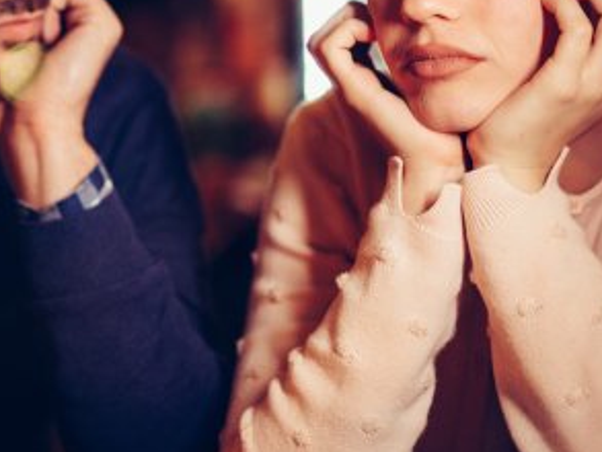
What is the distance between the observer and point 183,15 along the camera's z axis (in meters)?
5.51

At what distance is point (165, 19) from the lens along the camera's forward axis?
548cm

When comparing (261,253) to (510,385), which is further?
(261,253)

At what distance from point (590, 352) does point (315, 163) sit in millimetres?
420

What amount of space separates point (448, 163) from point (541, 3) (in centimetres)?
18

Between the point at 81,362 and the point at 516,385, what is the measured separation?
16.2 inches

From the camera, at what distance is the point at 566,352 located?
1.26 metres

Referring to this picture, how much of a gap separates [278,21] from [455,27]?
170 inches

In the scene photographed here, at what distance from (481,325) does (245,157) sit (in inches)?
154

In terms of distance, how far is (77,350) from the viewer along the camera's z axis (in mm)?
1469

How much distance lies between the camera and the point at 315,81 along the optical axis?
19.6ft

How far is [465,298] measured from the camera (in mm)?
1491

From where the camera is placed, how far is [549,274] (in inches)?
50.1

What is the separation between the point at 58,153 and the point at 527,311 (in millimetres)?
469

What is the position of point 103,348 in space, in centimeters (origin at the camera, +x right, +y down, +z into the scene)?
(-18, 11, 147)

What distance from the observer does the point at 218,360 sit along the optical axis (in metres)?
1.60

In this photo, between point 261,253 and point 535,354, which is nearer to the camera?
point 535,354

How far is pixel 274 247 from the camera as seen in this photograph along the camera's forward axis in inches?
60.7

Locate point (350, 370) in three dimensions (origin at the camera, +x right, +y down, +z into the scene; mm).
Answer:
(39, 117, 1307)

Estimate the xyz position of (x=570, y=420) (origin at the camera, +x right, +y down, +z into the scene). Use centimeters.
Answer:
(20, 15, 126)
